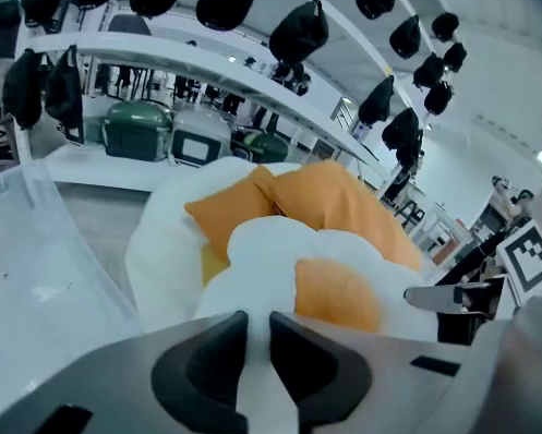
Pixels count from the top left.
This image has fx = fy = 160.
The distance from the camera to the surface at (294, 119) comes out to 115 cm.
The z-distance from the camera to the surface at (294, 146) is 350 cm.
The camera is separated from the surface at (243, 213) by 39 cm.
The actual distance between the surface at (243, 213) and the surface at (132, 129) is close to 63 cm.
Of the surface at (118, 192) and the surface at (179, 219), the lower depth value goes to the surface at (179, 219).
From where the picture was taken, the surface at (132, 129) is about 51 cm away.
